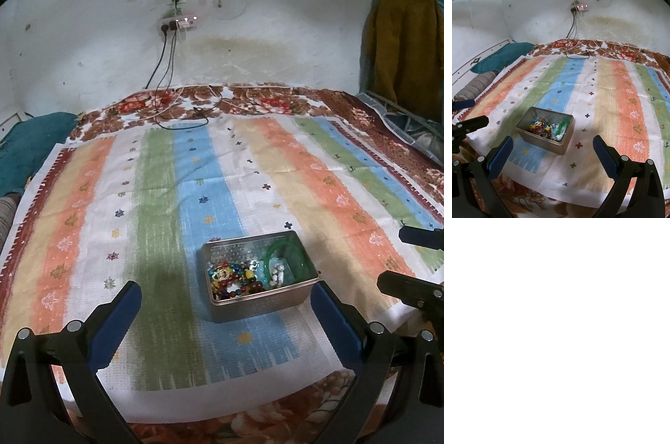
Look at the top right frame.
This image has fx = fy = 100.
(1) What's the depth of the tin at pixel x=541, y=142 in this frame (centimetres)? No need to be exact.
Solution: ~25cm
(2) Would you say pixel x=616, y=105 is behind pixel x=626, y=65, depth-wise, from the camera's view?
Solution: no
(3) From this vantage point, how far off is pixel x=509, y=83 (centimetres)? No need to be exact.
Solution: ~58cm
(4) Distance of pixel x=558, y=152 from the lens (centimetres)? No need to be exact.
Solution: ~25cm
